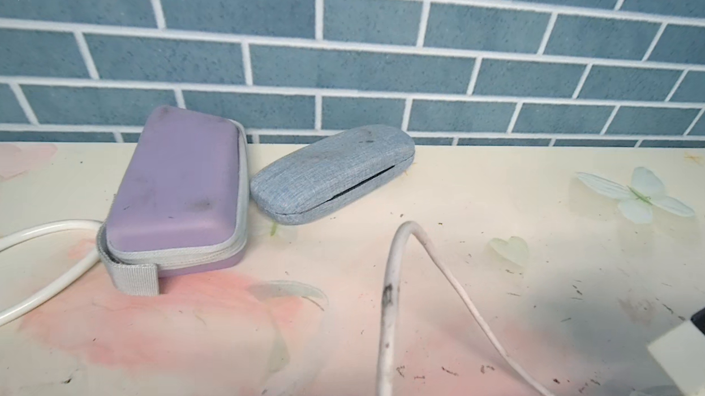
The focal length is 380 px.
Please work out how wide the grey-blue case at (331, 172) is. About 58 mm, judging by the image.
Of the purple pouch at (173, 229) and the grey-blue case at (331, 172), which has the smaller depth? Pretty sure it's the purple pouch.
